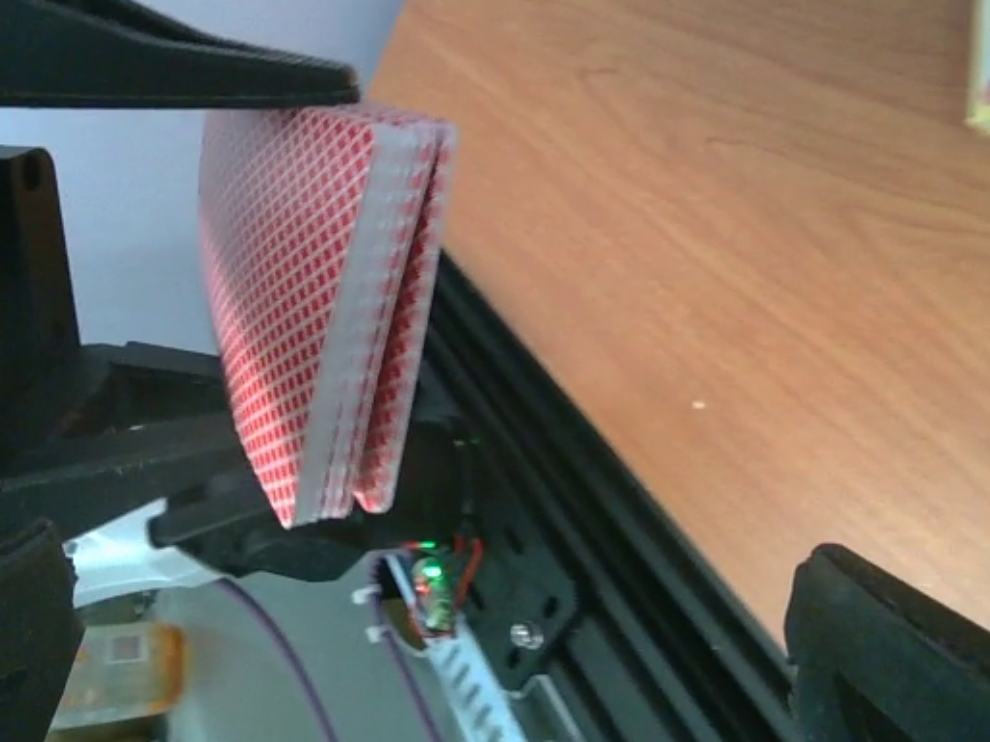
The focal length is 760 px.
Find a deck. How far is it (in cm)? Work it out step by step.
Pixel: (322, 311)
Edge pixels: (278, 518), (332, 109)
Span in the image = √((332 - 278)² + (518 - 109)²) = 413 px
Real span ≈ 6.5 cm
Distance from the camera = focal length · real span / span in the image = 760 · 6.5 / 413 = 12.0 cm
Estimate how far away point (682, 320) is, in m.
0.294
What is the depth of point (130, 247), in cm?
58.1
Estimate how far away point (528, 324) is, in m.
0.366
